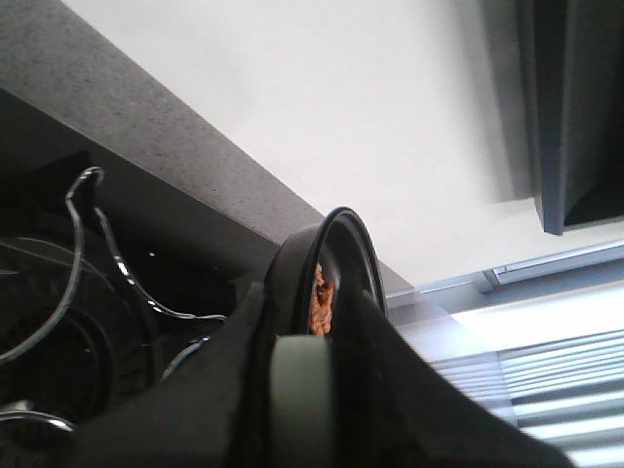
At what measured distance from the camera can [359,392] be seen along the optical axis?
0.09 metres

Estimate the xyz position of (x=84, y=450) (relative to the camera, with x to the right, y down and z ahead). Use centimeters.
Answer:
(-2.6, 2.7, 5.4)

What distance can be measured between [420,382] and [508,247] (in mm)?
1000

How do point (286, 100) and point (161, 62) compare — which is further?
point (286, 100)

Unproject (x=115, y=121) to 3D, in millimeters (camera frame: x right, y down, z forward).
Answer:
(-152, -70, 370)

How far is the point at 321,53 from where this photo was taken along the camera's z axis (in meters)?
0.42

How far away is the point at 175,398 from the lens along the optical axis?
0.07 meters

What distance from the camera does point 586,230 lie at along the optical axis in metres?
0.94

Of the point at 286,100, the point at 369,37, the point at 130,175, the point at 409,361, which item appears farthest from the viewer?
the point at 286,100

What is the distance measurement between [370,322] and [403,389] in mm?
28

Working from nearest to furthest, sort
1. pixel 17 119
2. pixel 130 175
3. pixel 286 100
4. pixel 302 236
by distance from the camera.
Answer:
pixel 302 236, pixel 17 119, pixel 130 175, pixel 286 100

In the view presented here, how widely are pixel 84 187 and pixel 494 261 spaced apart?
3.299 ft

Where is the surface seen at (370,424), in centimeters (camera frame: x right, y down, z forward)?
(0.9, 3.4, 7.7)

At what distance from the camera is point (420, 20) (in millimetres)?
399

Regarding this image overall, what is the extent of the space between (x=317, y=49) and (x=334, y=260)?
9.32 inches

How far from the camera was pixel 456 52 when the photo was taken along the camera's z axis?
438mm

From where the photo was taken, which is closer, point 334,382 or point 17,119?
point 334,382

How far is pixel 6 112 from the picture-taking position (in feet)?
0.92

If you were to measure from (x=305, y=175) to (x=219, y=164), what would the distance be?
15.6 cm

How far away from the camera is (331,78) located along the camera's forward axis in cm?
45.4

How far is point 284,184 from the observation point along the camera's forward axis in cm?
64.6

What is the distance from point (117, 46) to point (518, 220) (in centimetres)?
71.9

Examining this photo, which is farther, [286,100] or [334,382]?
[286,100]
